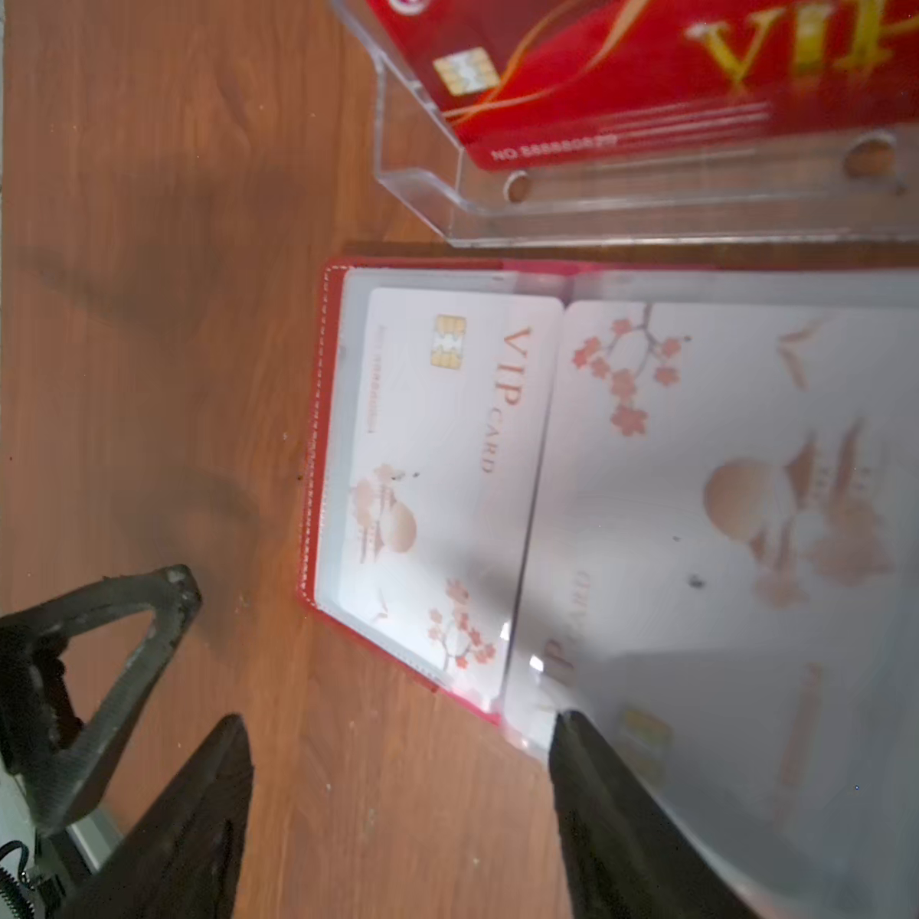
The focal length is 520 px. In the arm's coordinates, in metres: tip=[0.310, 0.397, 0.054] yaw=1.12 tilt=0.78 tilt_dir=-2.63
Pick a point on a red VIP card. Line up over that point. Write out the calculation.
Red VIP card: at (555, 81)
Going straight down, the gripper lands at: (483, 673)
Offset right in the image ≈ 0.020 m
Offset up in the image ≈ 0.113 m
Image right, in the arm's axes = (cos(yaw), sin(yaw)) = (cos(1.12), sin(1.12)) = (0.436, 0.900)
Image up, in the arm's axes = (-sin(yaw), cos(yaw)) = (-0.900, 0.436)
Move = offset right · image right + offset up · image up = 0.020 · (0.436, 0.900) + 0.113 · (-0.900, 0.436) = (-0.093, 0.067) m
New position = tip + move = (0.310, 0.397) + (-0.093, 0.067) = (0.217, 0.464) m
Length of the move = √((-0.093)² + 0.067²) = 0.115 m
Lined up before the move (within 0.02 m)? 0.115 ≥ 0.02, so no
